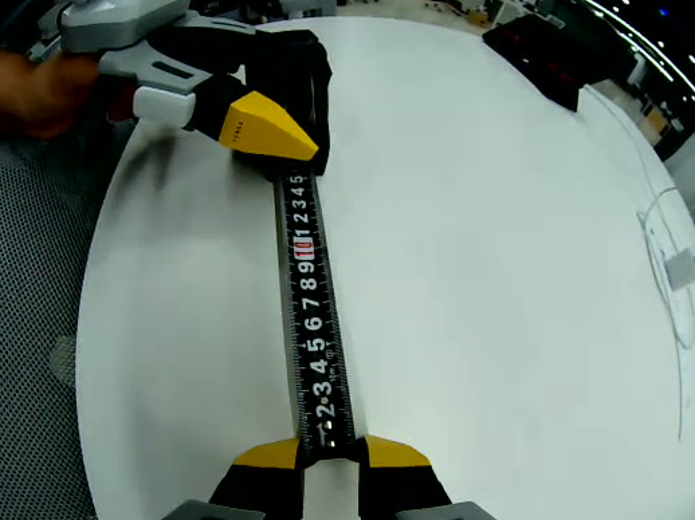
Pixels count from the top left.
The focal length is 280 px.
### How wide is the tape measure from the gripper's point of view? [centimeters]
roughly 2.2cm

